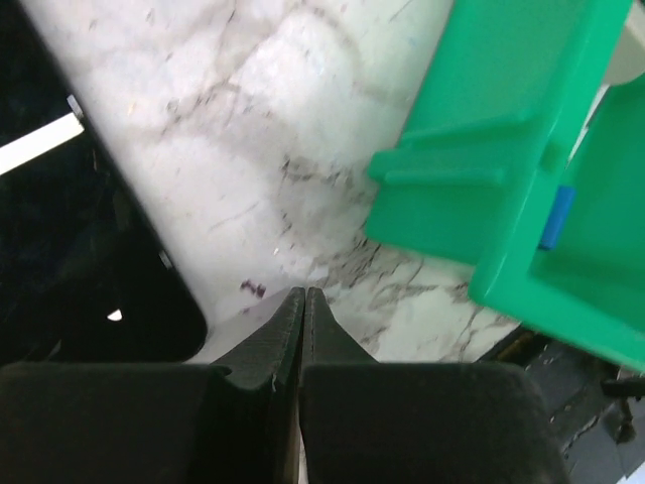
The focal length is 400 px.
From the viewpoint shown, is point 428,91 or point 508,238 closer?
point 508,238

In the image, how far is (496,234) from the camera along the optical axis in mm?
85

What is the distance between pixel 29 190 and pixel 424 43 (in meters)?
0.148

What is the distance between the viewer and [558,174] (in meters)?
0.085

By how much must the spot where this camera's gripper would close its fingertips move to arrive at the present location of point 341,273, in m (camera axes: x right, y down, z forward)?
(0.013, -0.008, 0.010)

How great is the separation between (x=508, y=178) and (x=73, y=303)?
0.126 m

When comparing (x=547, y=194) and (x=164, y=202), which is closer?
(x=547, y=194)

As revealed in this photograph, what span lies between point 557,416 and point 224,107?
23.7cm

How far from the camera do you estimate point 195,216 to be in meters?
0.135

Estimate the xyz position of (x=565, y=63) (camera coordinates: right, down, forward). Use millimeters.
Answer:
(52, -40, 85)

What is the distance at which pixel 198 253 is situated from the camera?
5.42 inches

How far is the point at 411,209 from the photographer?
0.127 m

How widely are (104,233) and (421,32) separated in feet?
0.455

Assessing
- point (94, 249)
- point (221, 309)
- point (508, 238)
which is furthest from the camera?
point (221, 309)

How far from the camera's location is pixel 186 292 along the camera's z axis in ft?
0.437

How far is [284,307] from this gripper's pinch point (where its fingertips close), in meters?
0.029

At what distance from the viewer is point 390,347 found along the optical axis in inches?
6.83

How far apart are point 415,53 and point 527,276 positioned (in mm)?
110

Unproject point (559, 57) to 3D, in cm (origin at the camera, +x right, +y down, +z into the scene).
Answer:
(5.2, -4.2, 8.7)

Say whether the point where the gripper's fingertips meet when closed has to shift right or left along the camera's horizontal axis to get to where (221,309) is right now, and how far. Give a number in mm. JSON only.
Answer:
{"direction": "left", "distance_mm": 31}

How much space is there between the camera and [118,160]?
0.124m

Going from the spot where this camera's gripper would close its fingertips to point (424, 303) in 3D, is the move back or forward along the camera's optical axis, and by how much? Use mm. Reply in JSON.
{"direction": "forward", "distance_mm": 28}

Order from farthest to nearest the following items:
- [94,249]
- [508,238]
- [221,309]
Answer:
[221,309]
[94,249]
[508,238]

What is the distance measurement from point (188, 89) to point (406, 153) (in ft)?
0.244

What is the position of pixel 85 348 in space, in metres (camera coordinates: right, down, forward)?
(-0.076, 0.032, 0.124)

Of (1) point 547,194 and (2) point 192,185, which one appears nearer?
(1) point 547,194

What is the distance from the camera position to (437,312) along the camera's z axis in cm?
18.0
